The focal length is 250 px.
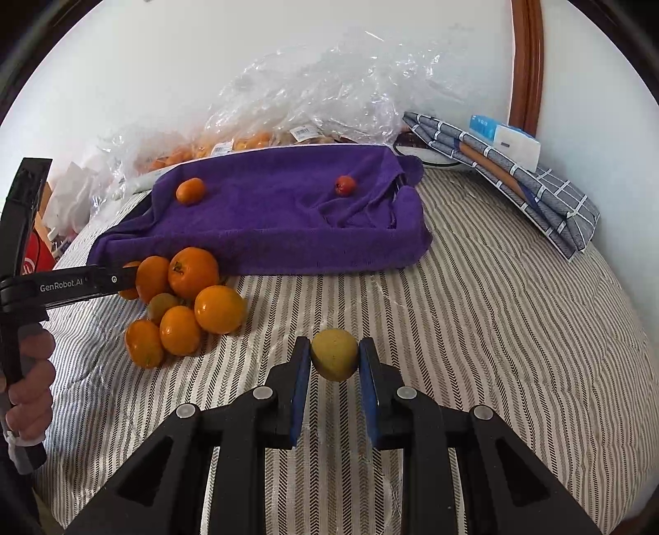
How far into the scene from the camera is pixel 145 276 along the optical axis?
0.523 ft

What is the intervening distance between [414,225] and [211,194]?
0.264 meters

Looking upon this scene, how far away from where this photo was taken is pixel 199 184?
0.910 ft

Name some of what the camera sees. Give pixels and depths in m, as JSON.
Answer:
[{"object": "small red fruit", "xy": [345, 185], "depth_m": 0.254}, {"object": "striped bedcover", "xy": [494, 309], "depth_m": 0.163}, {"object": "yellow-green fruit", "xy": [334, 354], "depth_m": 0.106}]

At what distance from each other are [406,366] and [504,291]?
0.111 m

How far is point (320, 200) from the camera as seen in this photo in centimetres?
25.5

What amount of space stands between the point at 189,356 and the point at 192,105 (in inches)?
20.84

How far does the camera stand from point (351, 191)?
0.258 meters

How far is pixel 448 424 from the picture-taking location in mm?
62

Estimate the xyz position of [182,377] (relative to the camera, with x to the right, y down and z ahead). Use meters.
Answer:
(-0.099, 0.064, 0.136)

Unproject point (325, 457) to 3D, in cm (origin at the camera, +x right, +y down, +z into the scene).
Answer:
(-0.4, 9.0, 10.6)

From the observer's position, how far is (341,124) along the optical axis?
33.7 cm

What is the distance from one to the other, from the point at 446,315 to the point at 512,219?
0.188 metres

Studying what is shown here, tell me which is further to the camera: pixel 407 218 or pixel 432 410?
pixel 407 218

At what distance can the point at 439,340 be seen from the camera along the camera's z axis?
15.1 centimetres

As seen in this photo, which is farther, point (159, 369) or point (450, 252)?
point (450, 252)

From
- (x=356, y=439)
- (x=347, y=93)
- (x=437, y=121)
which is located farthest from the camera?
(x=347, y=93)

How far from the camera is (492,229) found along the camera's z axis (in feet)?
0.759
